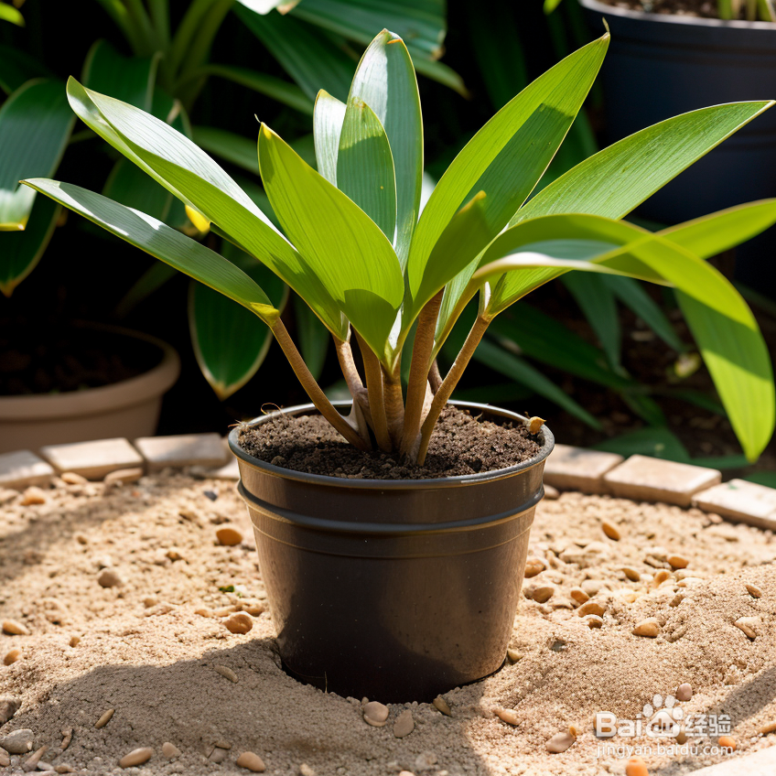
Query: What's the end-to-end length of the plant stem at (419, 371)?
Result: 3.6 inches
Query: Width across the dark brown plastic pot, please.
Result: 6.6 inches
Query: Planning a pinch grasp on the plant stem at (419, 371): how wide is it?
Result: 0.4 inches
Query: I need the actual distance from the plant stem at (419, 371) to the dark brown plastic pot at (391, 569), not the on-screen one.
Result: 4.3 inches
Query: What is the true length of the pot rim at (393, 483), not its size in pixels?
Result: 6.7 inches
